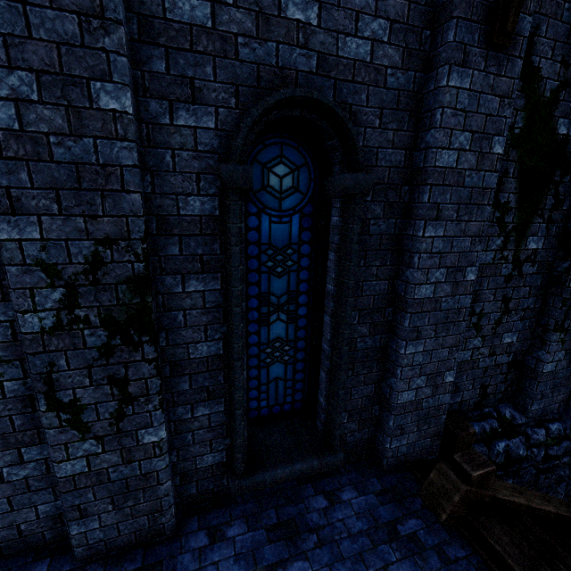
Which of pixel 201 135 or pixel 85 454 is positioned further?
pixel 85 454

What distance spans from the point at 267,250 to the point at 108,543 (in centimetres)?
363

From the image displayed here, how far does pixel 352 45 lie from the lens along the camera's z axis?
274cm

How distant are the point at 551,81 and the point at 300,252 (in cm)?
379

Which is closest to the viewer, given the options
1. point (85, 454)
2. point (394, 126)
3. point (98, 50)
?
point (98, 50)

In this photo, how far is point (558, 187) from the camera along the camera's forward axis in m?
4.10

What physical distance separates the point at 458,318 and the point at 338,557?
3130 mm

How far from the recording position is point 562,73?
11.8 feet

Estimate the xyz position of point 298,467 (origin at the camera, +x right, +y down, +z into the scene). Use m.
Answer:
(0.16, 2.28, 3.58)

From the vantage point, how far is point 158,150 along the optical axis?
2480 millimetres

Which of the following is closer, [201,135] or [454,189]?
[201,135]

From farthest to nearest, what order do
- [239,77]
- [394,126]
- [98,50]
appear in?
[394,126], [239,77], [98,50]

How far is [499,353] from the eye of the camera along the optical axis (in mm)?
4699

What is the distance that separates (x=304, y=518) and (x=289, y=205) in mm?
3831

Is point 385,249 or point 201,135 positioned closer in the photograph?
point 201,135

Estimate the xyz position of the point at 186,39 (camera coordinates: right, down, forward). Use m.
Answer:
(-0.81, -2.01, 2.34)

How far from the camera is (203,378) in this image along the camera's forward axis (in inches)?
126

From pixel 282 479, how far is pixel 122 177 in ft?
12.2

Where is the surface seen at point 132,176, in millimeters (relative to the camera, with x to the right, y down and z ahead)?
(-1201, -858, 2240)

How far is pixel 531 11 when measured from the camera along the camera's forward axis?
2.90 metres

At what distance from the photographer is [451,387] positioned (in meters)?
4.12

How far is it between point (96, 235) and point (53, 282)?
0.50 meters

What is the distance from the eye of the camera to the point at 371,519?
139 inches
